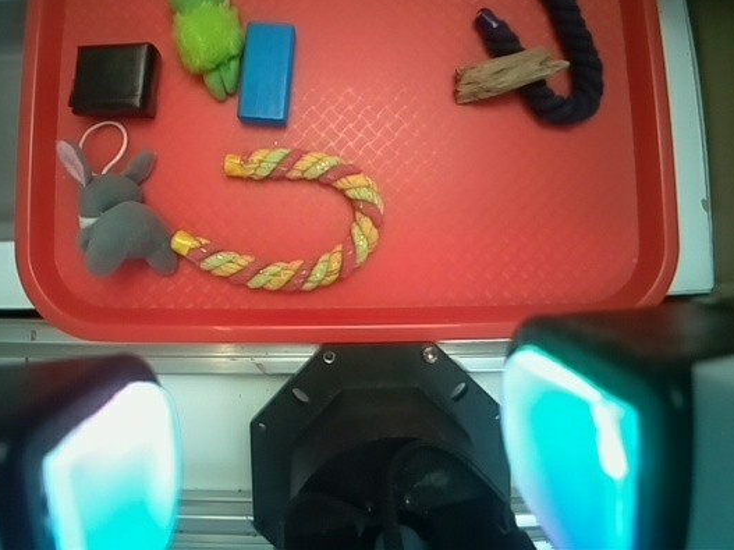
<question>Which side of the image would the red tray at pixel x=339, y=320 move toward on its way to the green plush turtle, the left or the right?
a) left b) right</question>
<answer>a)</answer>
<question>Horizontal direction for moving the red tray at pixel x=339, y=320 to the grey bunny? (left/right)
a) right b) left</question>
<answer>b)</answer>
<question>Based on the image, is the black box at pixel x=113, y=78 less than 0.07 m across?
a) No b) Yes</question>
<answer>b)</answer>
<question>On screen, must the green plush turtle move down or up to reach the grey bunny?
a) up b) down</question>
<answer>b)</answer>
